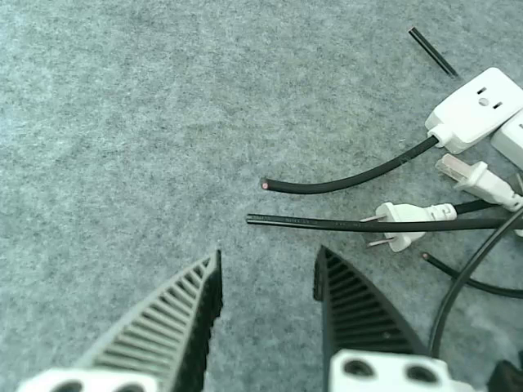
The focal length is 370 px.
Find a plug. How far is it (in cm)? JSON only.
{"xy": [476, 109], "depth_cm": 20.7}
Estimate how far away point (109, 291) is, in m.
0.166
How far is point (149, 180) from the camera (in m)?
0.190
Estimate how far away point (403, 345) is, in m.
0.074
